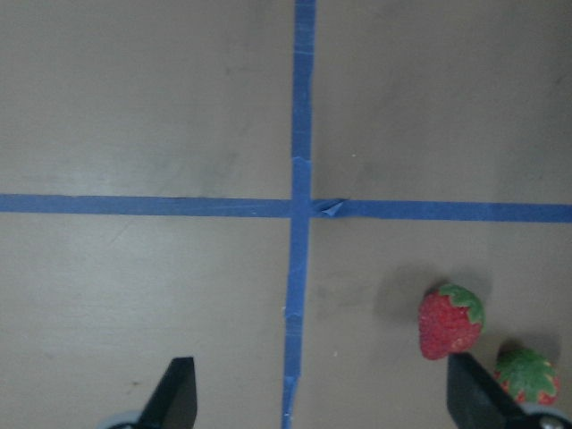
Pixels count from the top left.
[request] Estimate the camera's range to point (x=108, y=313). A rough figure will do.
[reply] Around 23 centimetres.
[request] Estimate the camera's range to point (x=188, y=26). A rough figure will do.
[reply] Around 20 centimetres.
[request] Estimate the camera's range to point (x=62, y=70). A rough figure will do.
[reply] Around 20 centimetres.
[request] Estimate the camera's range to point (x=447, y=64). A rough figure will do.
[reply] Around 20 centimetres.
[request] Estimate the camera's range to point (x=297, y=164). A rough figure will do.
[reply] Around 21 centimetres.
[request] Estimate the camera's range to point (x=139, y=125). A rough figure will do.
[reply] Around 21 centimetres.
